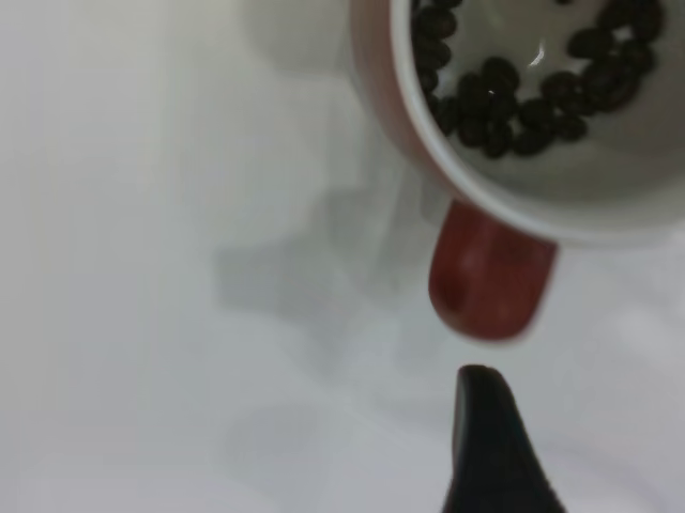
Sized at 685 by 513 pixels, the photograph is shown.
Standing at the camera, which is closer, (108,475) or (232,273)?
(232,273)

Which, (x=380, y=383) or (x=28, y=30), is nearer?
(x=28, y=30)

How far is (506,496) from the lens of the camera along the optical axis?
81 mm

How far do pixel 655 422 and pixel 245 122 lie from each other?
18.7 cm

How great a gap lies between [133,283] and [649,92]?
185mm

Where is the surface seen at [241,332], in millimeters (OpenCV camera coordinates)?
(-40, 26, 243)

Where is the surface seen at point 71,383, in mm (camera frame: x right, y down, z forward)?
(-107, 46, 254)

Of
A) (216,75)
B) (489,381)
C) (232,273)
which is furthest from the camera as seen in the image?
(232,273)

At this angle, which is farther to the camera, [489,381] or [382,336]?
[382,336]

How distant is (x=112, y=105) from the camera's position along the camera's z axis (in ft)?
0.717

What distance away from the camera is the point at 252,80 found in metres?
0.212

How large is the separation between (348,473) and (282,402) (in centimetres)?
4.1

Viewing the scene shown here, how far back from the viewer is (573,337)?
239 millimetres

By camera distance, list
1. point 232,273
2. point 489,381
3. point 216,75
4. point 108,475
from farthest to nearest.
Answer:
point 108,475 > point 232,273 > point 216,75 > point 489,381

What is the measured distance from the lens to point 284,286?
0.236 m

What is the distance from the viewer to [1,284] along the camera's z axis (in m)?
0.241

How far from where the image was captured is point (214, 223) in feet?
0.751

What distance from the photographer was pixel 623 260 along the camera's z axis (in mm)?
229

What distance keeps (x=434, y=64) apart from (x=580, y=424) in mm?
145

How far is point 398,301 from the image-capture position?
0.777ft

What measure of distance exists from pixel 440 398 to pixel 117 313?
12.5 cm

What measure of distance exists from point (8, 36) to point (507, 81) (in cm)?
16.1

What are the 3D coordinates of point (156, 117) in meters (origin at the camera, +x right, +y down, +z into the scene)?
(-0.064, -0.049, 0.217)
